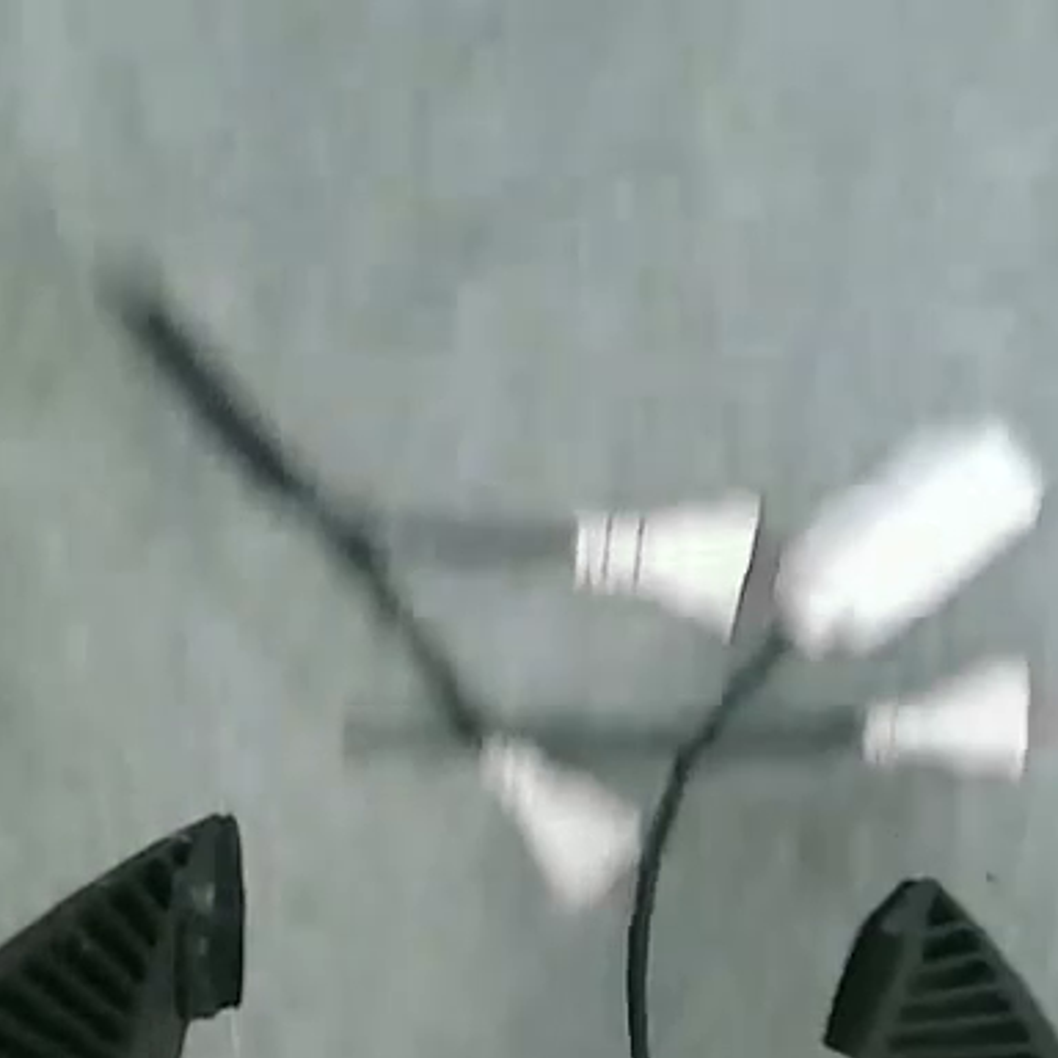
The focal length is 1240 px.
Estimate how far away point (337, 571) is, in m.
0.268
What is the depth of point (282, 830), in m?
0.276
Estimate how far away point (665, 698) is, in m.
0.288
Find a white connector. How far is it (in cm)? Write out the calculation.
Pixel: (910, 535)
Edge pixels: (790, 632), (1019, 447)
Size in the image = √((1019 - 790)² + (632 - 447)²) = 294 px
Real size ≈ 7.0 cm
Distance from the camera = focal length · real size / size in the image = 1240 · 7.0 / 294 = 29.5 cm
